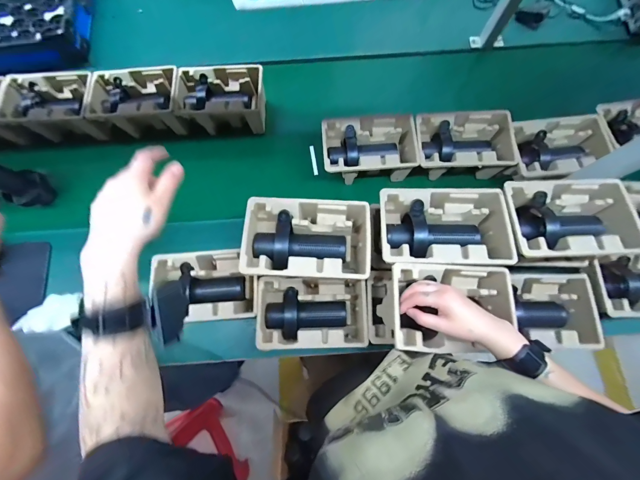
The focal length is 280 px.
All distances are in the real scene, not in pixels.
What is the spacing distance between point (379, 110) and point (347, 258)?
71.1cm

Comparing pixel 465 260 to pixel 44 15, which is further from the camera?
pixel 44 15

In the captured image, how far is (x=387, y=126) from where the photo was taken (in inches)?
27.99

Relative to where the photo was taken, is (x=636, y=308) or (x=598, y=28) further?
(x=598, y=28)

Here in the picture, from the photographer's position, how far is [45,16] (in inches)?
34.62

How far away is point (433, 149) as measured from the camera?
665 millimetres

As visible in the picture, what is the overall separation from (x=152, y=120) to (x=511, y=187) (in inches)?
34.76

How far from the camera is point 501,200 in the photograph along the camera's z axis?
1.653 ft

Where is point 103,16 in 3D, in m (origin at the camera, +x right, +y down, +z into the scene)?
(-0.704, -0.728, 0.902)

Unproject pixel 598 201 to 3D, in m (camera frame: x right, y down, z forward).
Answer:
(0.519, -0.072, 0.518)

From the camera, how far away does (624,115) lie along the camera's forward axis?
0.701 metres

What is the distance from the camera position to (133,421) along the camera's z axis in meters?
0.269

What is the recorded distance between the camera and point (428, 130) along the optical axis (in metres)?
0.703

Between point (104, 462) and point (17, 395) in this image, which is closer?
point (104, 462)

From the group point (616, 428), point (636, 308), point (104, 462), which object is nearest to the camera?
point (616, 428)

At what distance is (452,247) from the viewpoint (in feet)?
1.564

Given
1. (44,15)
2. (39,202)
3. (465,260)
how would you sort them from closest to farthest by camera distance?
(465,260), (39,202), (44,15)

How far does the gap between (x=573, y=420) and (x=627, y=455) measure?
0.031m

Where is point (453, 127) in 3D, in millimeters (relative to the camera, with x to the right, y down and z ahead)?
(327, -278, 683)

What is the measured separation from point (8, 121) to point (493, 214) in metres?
1.149

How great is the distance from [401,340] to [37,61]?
1310mm

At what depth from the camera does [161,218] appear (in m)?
0.310

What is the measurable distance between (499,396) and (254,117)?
746 mm
